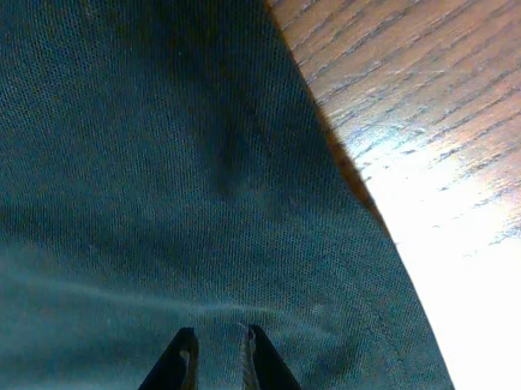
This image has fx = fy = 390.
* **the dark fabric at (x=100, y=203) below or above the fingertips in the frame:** above
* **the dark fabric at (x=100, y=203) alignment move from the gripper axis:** left 4 centimetres, up 2 centimetres
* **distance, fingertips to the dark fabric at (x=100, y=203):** 6 centimetres
